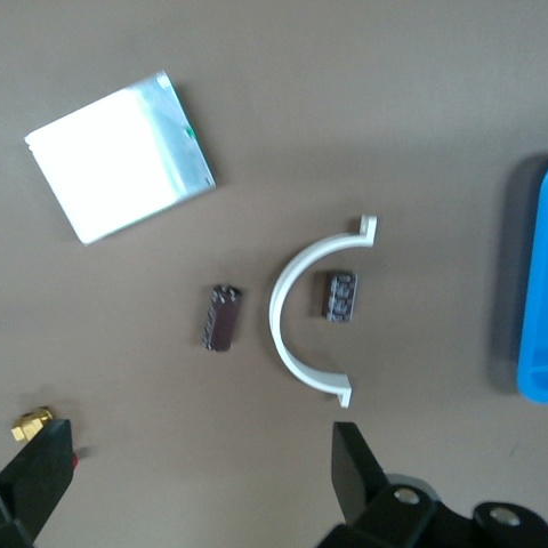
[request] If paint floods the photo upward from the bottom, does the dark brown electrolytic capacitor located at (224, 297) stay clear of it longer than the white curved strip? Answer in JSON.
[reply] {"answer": "yes"}
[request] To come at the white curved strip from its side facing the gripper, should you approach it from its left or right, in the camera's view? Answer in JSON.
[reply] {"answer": "left"}
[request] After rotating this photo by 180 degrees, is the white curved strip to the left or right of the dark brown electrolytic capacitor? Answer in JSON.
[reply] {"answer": "left"}
